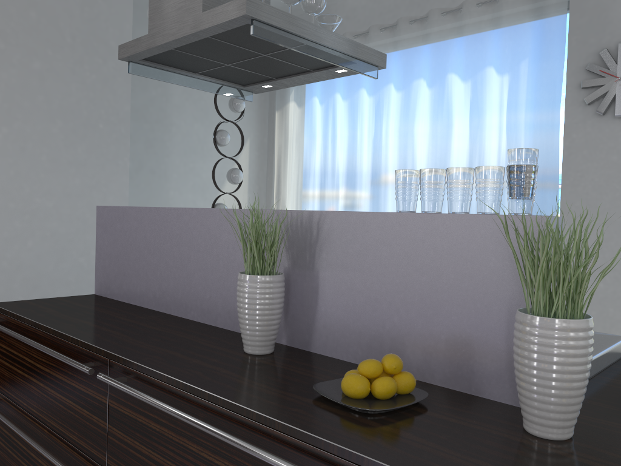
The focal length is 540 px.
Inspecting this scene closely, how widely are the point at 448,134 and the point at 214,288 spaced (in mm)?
3221

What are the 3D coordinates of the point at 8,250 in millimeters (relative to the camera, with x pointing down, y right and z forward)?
(113, -1976, 3516)

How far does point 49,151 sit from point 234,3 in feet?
7.29

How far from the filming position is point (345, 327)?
1.61 meters

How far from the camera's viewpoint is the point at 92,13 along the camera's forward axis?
12.6ft

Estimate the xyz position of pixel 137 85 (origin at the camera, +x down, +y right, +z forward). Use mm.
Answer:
(-1389, -1628, 5058)

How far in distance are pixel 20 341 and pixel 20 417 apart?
296 millimetres

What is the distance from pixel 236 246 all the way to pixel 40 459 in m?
1.07

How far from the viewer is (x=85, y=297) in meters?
2.62

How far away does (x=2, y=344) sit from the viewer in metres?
2.26

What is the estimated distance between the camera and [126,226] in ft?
8.19

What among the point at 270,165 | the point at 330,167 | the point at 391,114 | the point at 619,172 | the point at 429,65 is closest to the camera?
the point at 619,172

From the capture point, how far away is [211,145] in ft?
18.7

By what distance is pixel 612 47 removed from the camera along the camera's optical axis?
370cm

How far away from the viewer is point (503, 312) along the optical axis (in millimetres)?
1278

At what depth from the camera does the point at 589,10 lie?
380cm

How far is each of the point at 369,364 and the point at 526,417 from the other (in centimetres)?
35

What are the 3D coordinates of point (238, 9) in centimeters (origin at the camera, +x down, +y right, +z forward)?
(-85, -27, 204)

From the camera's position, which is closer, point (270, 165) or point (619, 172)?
point (619, 172)

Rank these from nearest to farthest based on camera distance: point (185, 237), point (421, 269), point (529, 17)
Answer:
point (421, 269) < point (185, 237) < point (529, 17)

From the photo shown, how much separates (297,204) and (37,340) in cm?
397

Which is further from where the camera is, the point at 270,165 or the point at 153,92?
the point at 270,165

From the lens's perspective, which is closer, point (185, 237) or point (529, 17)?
point (185, 237)
